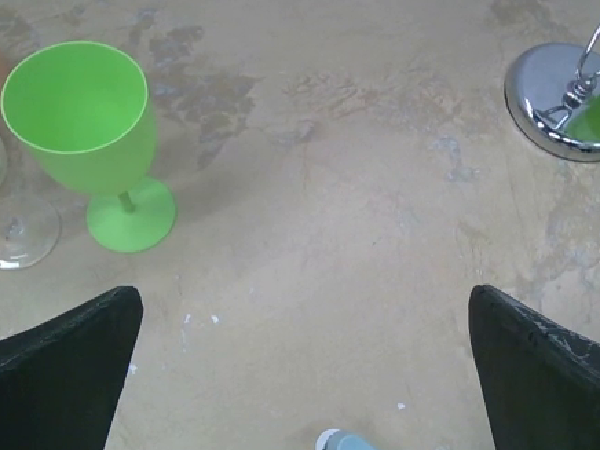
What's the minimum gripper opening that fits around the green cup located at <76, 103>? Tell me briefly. Maybe 7.6 centimeters.
